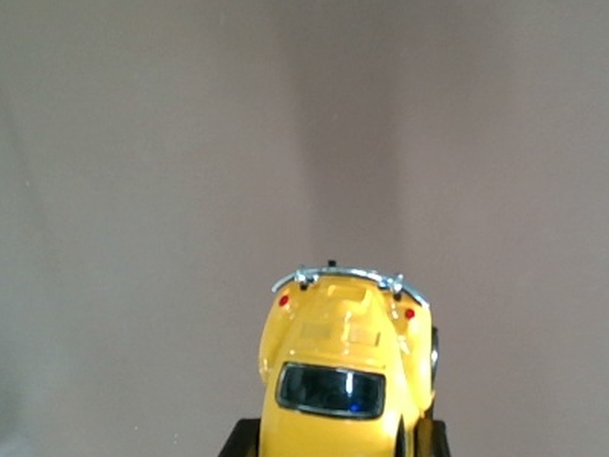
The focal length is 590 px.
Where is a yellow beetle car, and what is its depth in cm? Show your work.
Location: (350, 352)
Edge pixels: (261, 426), (413, 437)
Size in the image = sqrt((413 - 261)^2 + (437 - 426)^2) = 152 px
Actual size ≈ 3.7 cm
Depth = focal length * actual size / size in the image = 590 * 3.7 / 152 = 14.4 cm
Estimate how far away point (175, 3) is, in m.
0.313
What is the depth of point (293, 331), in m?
0.143
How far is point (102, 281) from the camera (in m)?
0.401
